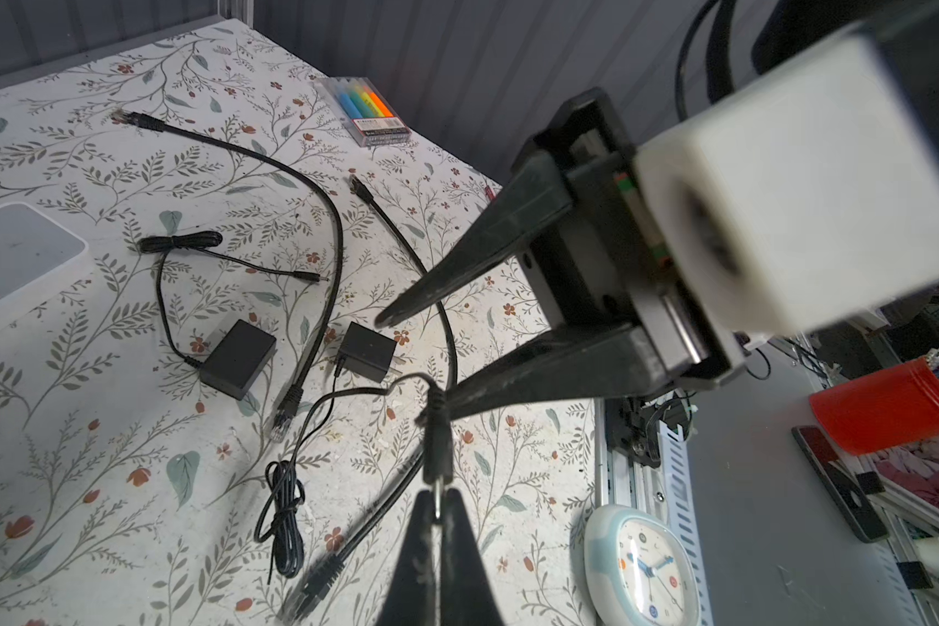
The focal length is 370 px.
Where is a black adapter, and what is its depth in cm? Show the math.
Position in the image: (229, 371)
Edge pixels: (217, 345), (258, 373)
Size in the image = √((258 − 217)² + (373 − 345)²) = 50 px
Real size ≈ 3.8 cm
Distance from the camera = focal length × real size / size in the image = 370 × 3.8 / 50 = 28.1 cm
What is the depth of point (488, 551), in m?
0.313
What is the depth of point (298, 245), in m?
0.406
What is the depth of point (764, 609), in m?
0.392
